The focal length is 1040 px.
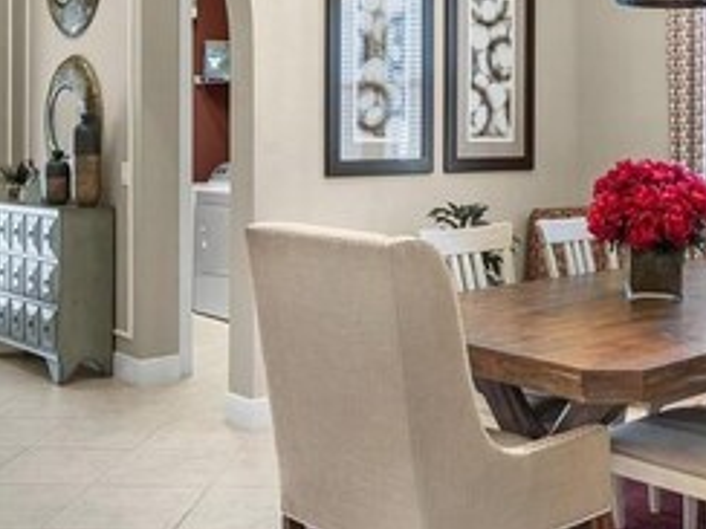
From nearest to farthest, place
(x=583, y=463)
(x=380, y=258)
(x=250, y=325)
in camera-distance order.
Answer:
(x=380, y=258)
(x=583, y=463)
(x=250, y=325)

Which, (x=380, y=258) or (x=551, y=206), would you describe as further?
(x=551, y=206)

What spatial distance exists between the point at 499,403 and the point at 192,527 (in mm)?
1230

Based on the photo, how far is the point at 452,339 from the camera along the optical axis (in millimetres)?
2228

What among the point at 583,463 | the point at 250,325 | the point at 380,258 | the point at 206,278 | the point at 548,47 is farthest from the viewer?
the point at 206,278

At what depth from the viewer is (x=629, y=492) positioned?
3875 mm

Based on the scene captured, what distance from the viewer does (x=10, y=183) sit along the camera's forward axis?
6.30 m

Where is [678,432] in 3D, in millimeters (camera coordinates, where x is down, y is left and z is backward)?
(462, -907, -2896)

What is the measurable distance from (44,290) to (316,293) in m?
3.73

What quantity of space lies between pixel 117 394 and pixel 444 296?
363cm

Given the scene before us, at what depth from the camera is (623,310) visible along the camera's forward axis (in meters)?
3.14

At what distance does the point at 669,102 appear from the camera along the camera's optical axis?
520cm

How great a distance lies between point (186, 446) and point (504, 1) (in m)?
2.77

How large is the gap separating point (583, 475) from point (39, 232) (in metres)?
4.02

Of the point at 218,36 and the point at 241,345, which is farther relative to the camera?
the point at 218,36

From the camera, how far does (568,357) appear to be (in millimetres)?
2533

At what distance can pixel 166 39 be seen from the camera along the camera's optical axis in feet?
18.1

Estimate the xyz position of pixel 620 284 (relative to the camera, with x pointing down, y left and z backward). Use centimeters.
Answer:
(7, -94, -363)

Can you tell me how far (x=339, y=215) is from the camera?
4.92m

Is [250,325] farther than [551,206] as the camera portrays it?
No

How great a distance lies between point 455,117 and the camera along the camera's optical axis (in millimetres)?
5329

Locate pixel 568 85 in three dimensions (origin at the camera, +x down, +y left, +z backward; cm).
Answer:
(-103, -124, -582)

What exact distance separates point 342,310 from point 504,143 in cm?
345
